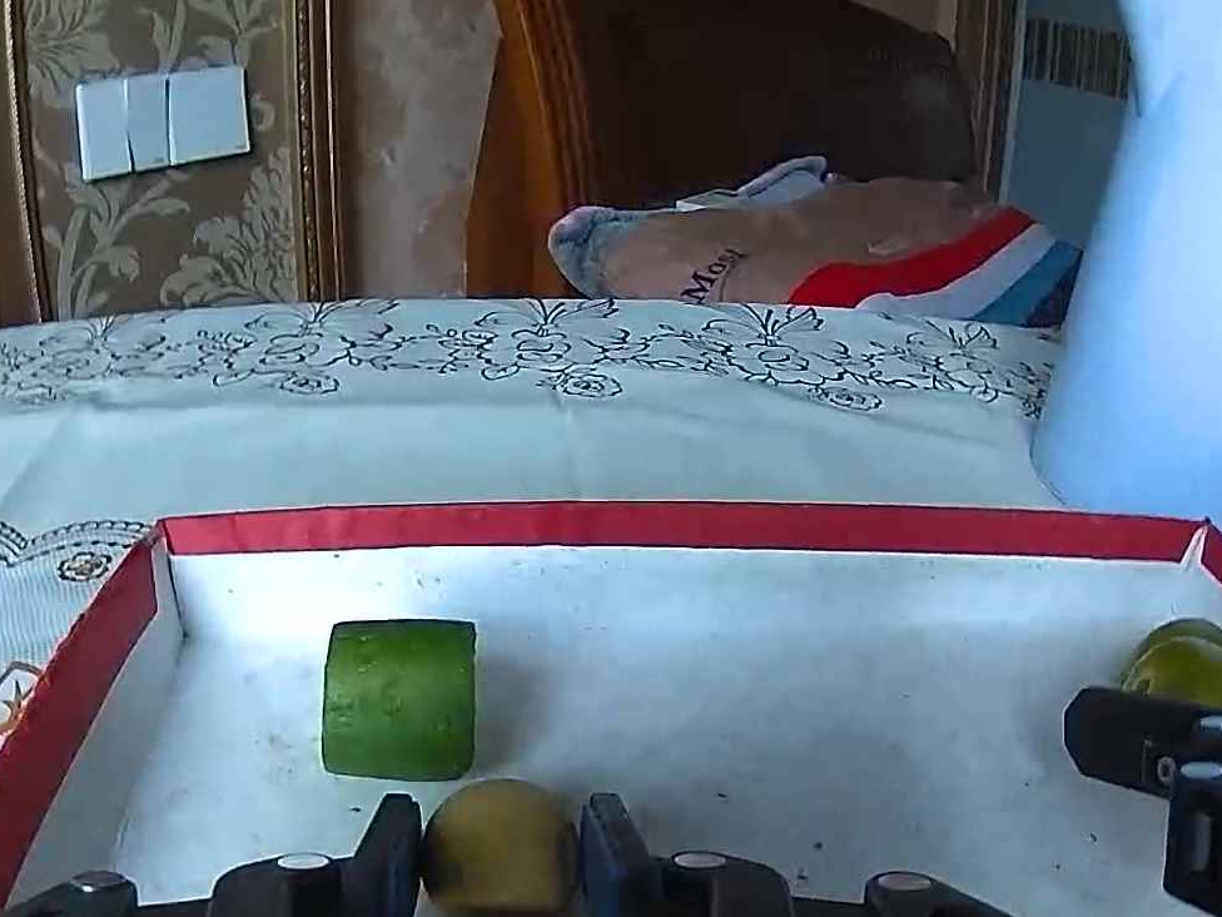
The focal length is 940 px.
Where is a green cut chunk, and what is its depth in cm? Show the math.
Location: (400, 678)
Edge pixels: (323, 699), (475, 699)
Span in pixels = 475 - 323 = 152 px
Physical span ≈ 2.9 cm
Depth = focal length × physical span / span in pixels = 940 × 2.9 / 152 = 17.9 cm
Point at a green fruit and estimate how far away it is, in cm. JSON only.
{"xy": [1193, 672], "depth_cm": 17.9}
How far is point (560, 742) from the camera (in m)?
0.21
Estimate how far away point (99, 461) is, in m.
0.33
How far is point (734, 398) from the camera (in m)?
0.39
